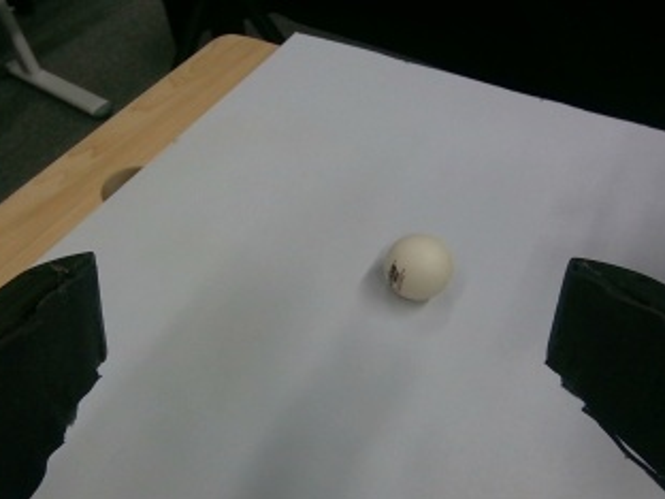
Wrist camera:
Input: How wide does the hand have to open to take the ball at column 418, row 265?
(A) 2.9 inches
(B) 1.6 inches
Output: B
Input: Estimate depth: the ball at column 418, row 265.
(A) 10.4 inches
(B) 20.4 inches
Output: A
